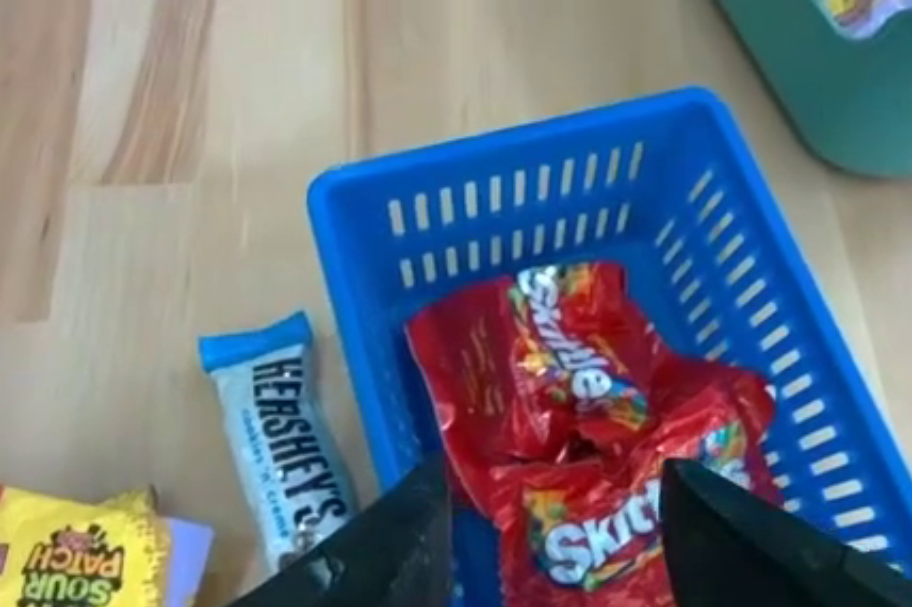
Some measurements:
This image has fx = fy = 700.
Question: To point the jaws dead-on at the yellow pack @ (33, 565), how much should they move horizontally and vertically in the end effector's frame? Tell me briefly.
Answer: Translate 124 mm to the left and 44 mm down.

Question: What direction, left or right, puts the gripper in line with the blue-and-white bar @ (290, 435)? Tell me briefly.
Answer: Left!

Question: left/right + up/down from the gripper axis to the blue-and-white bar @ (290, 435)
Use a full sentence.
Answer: The gripper should go 70 mm to the left and 27 mm down.

